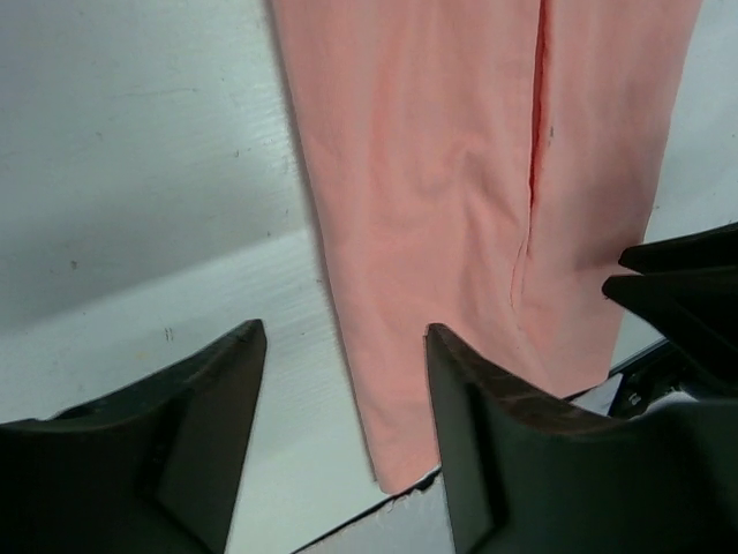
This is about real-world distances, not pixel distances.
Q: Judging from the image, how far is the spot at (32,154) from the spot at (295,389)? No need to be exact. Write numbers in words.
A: fifteen centimetres
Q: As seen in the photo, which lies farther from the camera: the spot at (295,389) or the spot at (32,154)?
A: the spot at (295,389)
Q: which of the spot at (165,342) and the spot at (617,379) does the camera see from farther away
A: the spot at (617,379)
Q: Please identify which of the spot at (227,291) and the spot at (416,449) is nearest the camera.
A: the spot at (227,291)
